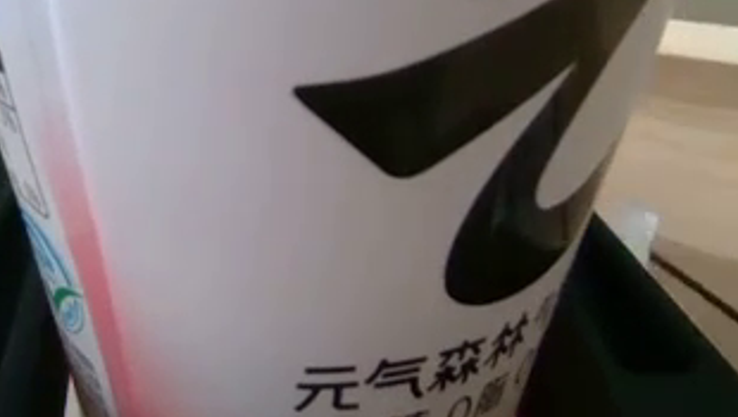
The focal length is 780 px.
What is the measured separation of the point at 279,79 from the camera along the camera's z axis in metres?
0.054

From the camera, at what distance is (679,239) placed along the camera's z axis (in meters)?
0.493

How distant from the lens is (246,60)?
2.08 inches

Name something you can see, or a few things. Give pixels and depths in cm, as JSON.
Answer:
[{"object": "bottle", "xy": [274, 103], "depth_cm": 5.5}]

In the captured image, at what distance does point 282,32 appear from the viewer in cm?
5.2

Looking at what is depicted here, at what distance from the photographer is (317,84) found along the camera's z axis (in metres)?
0.055

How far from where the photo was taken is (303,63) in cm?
5.3
